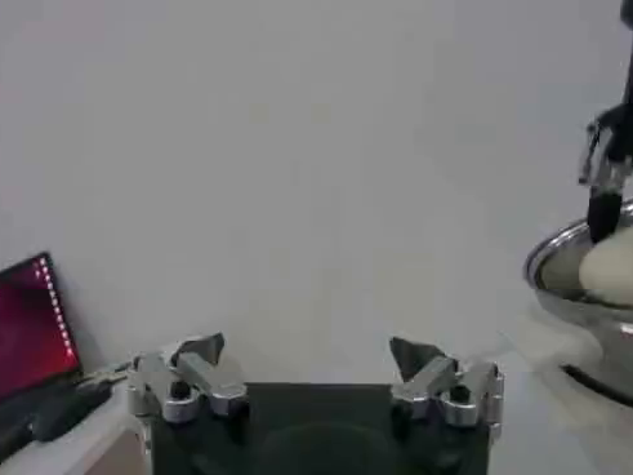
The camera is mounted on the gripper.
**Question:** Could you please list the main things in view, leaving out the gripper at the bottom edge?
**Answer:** Shiny bowl, rounded whitish object, dark-framed reddish panel, another gripper

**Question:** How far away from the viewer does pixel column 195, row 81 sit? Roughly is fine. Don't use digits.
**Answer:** Seventy-three centimetres.

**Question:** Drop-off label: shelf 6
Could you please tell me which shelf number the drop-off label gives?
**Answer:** Shelf 6

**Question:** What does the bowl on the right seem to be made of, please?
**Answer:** It seems to be made of shiny metal.

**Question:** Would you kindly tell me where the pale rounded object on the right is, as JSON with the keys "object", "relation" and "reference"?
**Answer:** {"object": "pale rounded object", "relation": "in", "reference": "bowl"}

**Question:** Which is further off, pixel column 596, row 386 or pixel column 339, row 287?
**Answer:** Pixel column 339, row 287.

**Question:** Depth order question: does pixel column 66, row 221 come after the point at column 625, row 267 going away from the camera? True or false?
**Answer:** True.

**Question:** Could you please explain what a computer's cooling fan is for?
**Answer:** It moves air through the computer to keep its parts from overheating.

